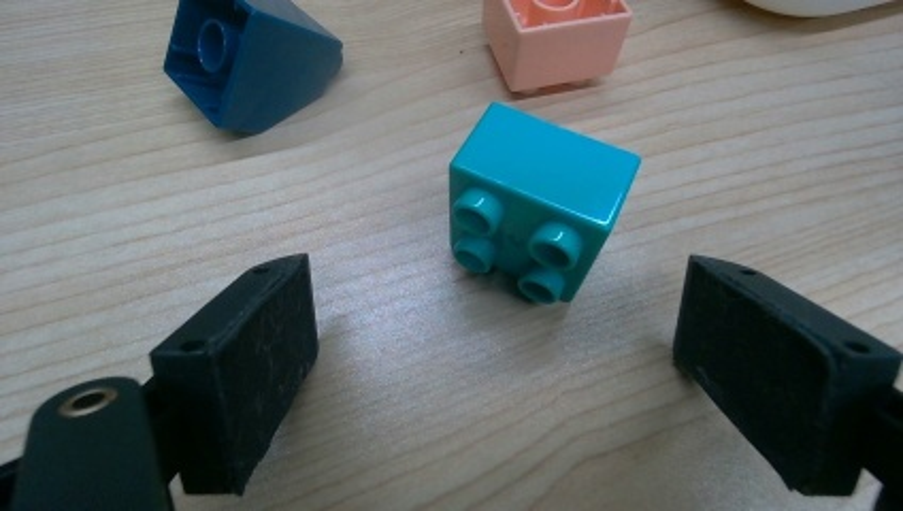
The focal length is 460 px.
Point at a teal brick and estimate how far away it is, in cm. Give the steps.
Position in the image: (544, 201)
Edge pixels: (451, 171), (608, 238)
Size in pixels = sqrt((608 - 451)^2 + (238 - 171)^2) = 171 px
Real size ≈ 3.1 cm
Distance from the camera = focal length * real size / size in pixels = 460 * 3.1 / 171 = 8.3 cm
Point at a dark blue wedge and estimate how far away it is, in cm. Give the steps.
Position in the image: (250, 58)
Edge pixels: (165, 68), (339, 68)
Size in pixels = 339 - 165 = 174 px
Real size ≈ 4.7 cm
Distance from the camera = focal length * real size / size in pixels = 460 * 4.7 / 174 = 12.4 cm
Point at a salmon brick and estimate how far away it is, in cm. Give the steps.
Position in the image: (554, 37)
Edge pixels: (490, 46), (620, 46)
Size in pixels = 620 - 490 = 130 px
Real size ≈ 3.7 cm
Distance from the camera = focal length * real size / size in pixels = 460 * 3.7 / 130 = 13.1 cm
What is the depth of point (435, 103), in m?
0.138
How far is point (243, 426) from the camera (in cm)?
6.2
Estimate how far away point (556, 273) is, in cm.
9.4
